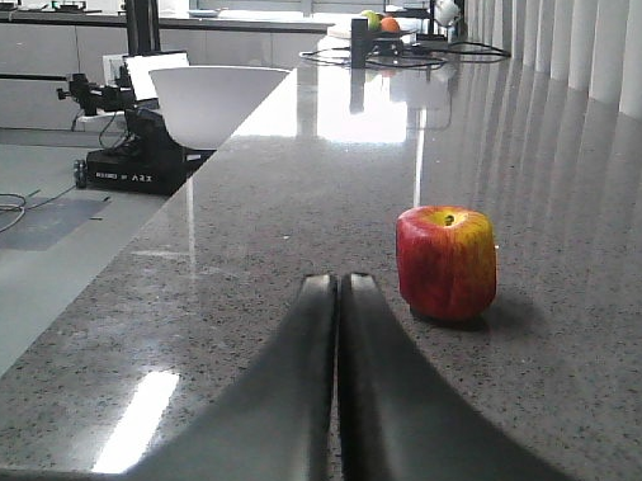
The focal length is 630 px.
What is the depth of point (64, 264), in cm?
257.9
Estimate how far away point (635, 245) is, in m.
0.541
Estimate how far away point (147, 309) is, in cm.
40.9
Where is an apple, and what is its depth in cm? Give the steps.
Location: (448, 264)
Edges: (446, 206), (446, 321)
Size in the image = 321 - 206 = 115 px
True size: about 7.6 cm
Depth = focal length * true size / size in the image = 630 * 7.6 / 115 = 41.6 cm
